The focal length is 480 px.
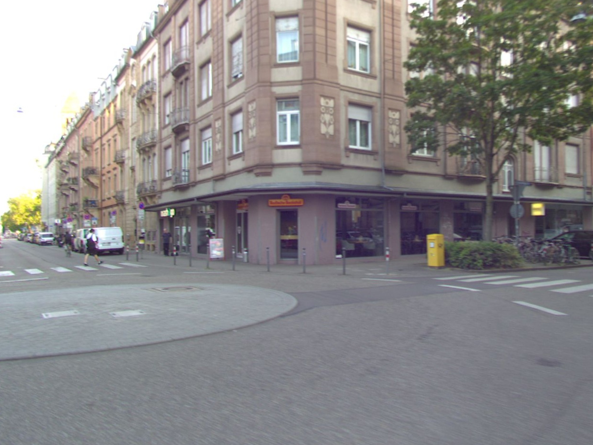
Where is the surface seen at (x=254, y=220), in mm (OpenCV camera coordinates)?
(-1843, -103, 21115)

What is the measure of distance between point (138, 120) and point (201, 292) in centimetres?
3147

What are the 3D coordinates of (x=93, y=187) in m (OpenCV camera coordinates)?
(-22.03, -3.79, 53.52)

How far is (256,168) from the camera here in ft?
68.7

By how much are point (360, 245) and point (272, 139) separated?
25.9 feet

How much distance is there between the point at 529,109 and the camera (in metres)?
15.2

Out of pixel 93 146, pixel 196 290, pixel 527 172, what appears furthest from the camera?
pixel 93 146

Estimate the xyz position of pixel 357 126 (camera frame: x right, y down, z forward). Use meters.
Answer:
(2.85, -4.33, 21.91)

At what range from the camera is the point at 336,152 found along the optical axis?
2076 cm

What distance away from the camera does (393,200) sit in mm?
21852

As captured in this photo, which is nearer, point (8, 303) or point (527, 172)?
point (8, 303)

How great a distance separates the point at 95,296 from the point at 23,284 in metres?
7.17

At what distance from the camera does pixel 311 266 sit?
20.2 m

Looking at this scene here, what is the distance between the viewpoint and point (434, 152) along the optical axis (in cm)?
2438

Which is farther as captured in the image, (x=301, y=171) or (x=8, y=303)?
(x=301, y=171)

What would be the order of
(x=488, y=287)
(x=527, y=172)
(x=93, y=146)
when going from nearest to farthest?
(x=488, y=287) → (x=527, y=172) → (x=93, y=146)

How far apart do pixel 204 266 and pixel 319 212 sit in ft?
18.5

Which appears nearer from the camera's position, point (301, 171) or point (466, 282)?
point (466, 282)

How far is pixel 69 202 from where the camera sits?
74.8 m

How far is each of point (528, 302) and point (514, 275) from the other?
661 centimetres

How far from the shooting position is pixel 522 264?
60.4ft

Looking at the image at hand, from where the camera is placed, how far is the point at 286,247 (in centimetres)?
2603

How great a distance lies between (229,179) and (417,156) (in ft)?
31.4
